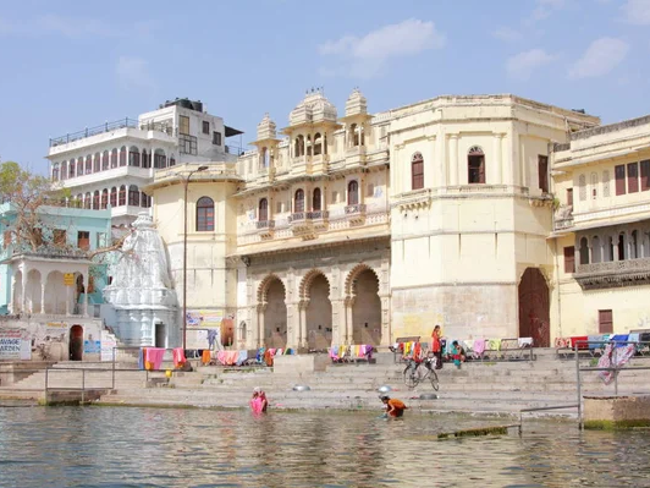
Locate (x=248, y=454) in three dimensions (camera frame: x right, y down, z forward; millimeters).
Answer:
(-1300, 3576, 17432)

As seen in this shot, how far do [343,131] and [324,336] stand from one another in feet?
32.3

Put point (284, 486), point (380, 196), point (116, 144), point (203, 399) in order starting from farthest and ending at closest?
point (116, 144) → point (380, 196) → point (203, 399) → point (284, 486)

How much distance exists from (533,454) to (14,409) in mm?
19472

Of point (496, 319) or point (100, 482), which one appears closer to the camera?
point (100, 482)

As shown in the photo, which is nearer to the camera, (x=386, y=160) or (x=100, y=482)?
(x=100, y=482)

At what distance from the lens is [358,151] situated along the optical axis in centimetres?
4654

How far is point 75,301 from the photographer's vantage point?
50442 mm

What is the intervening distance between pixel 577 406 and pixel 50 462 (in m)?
10.2

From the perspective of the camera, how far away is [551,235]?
136 feet

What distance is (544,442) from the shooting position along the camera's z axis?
1805 cm

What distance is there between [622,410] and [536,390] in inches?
259

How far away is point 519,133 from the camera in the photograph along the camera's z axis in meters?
41.0

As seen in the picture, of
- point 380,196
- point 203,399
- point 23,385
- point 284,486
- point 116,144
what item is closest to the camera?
point 284,486

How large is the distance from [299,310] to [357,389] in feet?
66.4

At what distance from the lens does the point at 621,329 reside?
125 feet

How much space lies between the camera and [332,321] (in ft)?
155

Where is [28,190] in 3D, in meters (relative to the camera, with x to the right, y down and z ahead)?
(-15.69, -2.85, 54.18)

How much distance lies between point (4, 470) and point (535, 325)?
2897 cm

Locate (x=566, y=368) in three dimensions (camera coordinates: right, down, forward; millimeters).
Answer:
(6565, 3390, 27907)

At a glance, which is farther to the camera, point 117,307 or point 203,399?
point 117,307

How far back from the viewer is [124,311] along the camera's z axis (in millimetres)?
51109

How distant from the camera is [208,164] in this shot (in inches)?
2058
